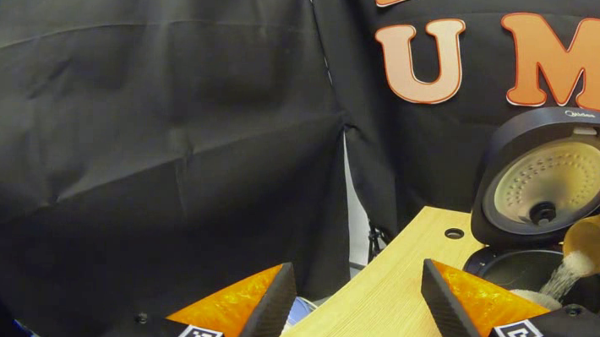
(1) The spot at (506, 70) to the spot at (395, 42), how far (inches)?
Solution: 15.9 inches
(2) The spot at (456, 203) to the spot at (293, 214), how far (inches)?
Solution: 23.5 inches
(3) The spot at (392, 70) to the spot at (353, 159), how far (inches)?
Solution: 17.9 inches
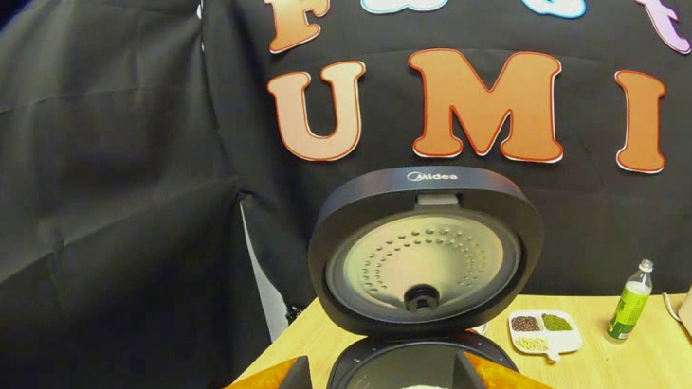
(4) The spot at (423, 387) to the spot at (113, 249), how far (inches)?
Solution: 28.7 inches
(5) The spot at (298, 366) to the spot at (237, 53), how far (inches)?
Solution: 43.5 inches
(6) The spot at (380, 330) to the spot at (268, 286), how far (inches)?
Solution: 35.8 inches
